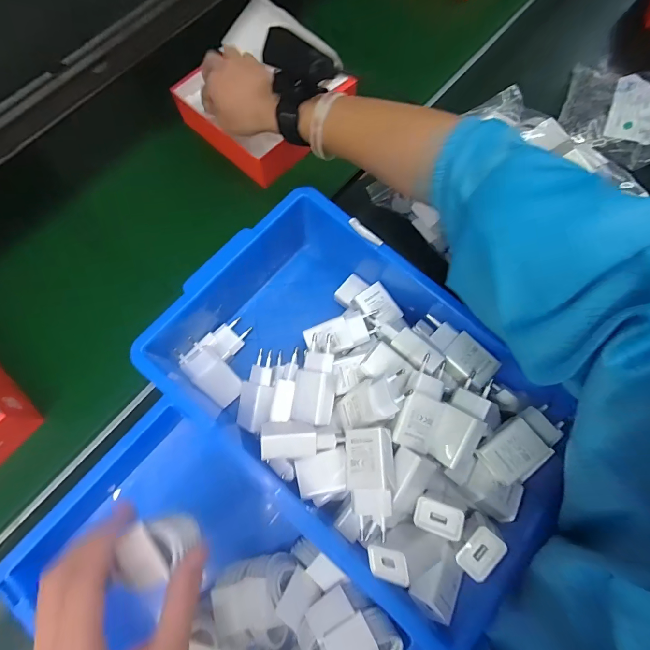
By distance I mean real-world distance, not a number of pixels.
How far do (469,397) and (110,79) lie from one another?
685mm

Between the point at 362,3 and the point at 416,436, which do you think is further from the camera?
the point at 362,3

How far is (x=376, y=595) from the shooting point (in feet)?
0.924

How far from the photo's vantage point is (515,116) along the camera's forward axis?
0.472 m

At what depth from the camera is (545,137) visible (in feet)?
1.467

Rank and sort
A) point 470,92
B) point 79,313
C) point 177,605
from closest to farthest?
point 177,605
point 79,313
point 470,92

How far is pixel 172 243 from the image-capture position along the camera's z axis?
0.532 meters

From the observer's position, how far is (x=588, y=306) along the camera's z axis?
199 millimetres

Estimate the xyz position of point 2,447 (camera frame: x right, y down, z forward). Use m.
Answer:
(-0.342, 0.130, 0.370)

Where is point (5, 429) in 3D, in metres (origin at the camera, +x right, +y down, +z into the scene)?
(-0.327, 0.107, 0.357)

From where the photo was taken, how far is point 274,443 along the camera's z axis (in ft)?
0.985

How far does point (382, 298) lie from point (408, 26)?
1.860 feet

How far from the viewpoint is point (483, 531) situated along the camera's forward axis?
0.907 ft

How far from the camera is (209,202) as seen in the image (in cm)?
54.7

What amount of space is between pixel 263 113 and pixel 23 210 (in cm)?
41.6

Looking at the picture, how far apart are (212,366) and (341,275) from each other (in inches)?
7.16

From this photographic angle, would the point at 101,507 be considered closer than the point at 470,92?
Yes

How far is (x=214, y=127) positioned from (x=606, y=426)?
515 millimetres

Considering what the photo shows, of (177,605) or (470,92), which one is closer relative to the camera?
(177,605)

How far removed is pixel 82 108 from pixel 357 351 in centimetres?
56.7

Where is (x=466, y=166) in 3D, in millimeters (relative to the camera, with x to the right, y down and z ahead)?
(106, -120, 275)

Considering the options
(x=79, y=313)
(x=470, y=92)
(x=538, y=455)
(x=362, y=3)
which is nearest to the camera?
(x=538, y=455)

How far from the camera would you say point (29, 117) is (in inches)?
20.82
